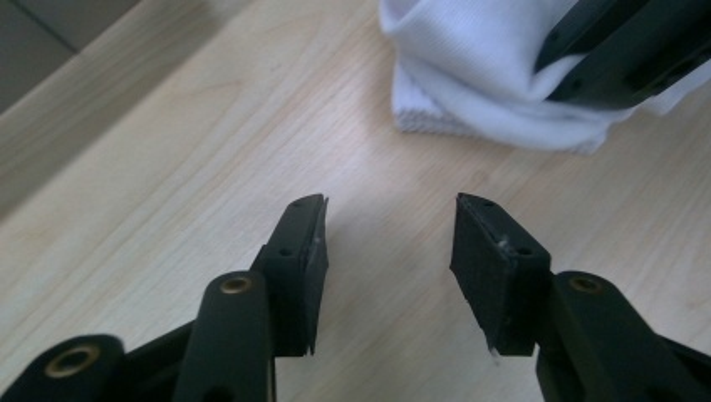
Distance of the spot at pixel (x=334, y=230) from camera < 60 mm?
no
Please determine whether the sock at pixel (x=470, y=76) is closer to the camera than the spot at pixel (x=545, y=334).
no
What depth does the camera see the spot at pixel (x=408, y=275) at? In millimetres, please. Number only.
122
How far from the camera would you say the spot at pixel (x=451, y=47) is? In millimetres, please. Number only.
100
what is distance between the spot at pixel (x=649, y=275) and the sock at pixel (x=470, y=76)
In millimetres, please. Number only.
95
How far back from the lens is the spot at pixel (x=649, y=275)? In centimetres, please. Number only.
12.5
